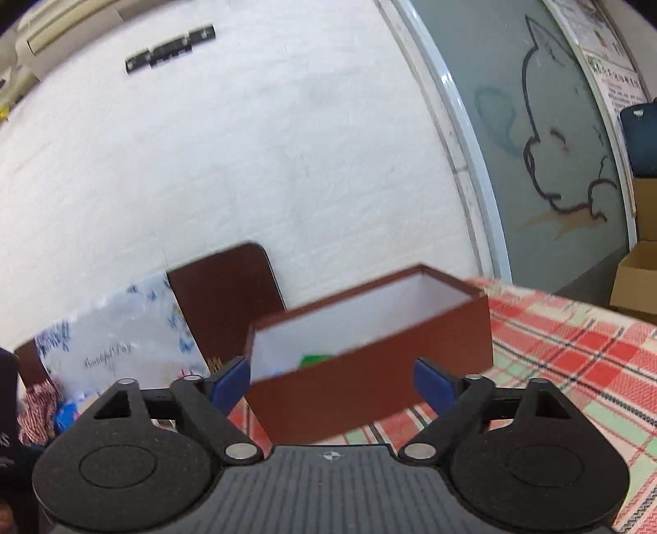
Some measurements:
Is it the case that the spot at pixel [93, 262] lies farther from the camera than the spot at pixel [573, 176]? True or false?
false
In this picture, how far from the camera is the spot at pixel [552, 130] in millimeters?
713 millimetres
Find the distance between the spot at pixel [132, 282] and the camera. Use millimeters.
577 millimetres
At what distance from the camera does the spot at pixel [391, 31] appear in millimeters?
602 millimetres
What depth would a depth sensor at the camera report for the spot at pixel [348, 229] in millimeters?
660 millimetres
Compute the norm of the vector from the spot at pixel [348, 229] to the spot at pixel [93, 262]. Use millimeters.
612 millimetres
